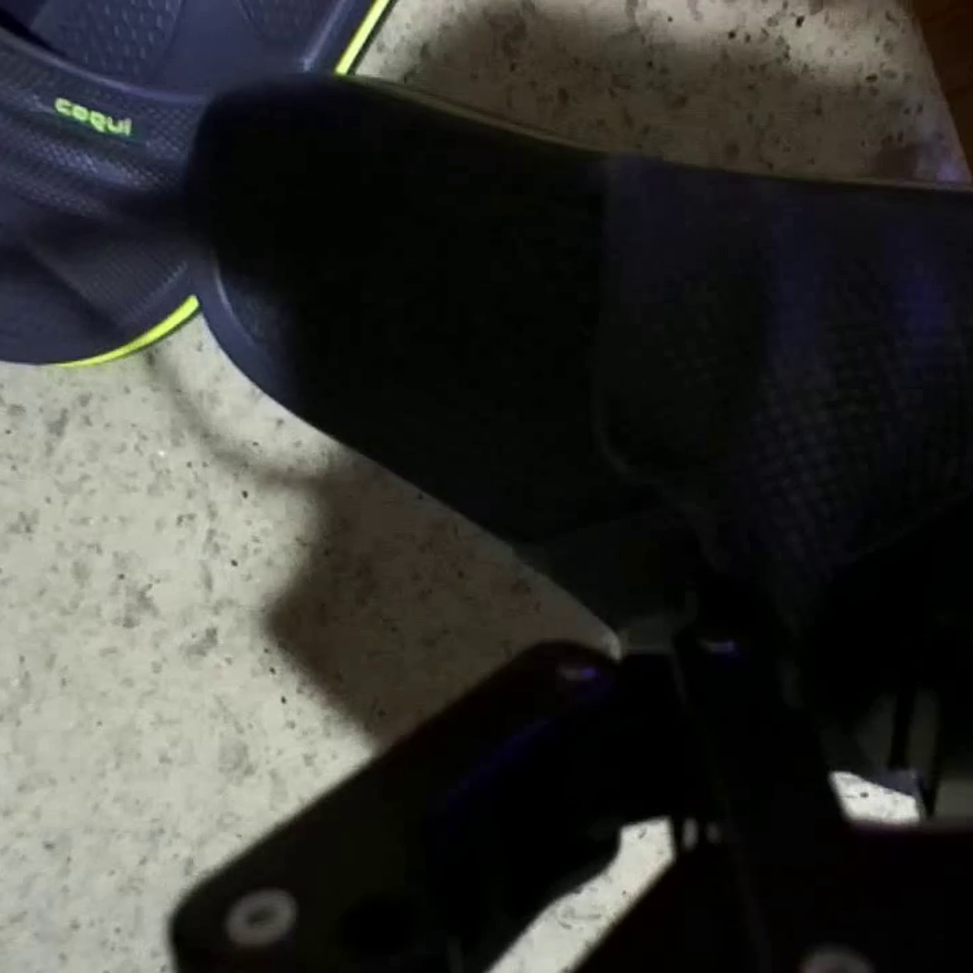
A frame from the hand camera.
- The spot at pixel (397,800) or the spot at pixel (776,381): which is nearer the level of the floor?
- the spot at pixel (776,381)
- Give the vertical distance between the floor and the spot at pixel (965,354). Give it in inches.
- approximately 6.5 in
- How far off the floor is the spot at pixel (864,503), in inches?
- approximately 6.7 in
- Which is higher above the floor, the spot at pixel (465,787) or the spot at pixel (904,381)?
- the spot at pixel (465,787)
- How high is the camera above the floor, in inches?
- approximately 12.5 in
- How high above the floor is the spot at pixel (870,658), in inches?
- approximately 7.1 in
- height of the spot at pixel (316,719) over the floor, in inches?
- approximately 0.0 in
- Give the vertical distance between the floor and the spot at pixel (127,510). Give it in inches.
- approximately 0.0 in
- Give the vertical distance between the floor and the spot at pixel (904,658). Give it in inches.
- approximately 7.4 in
